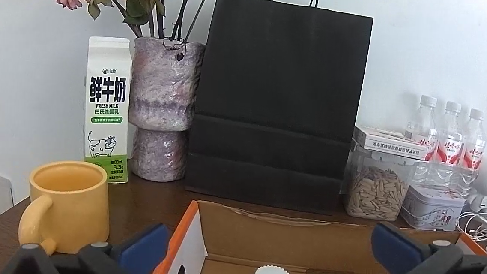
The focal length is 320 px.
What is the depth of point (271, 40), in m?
0.48
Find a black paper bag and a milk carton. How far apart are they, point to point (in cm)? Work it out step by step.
Black paper bag: pixel (280, 84), depth ≈ 48.8 cm
Milk carton: pixel (109, 61), depth ≈ 43.0 cm
Difference in the image plane ≈ 26.2 cm
Depth difference = 48.8 - 43.0 = 5.8 cm
Total distance = sqrt(difference in the image plane^2 + depth difference^2) = sqrt(26.2^2 + 5.8^2) = 26.8 cm
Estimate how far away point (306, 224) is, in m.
0.33
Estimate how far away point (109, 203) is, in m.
0.42
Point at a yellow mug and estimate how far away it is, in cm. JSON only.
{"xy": [66, 214], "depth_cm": 27.3}
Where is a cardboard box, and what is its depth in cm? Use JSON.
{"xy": [219, 245], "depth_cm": 33.9}
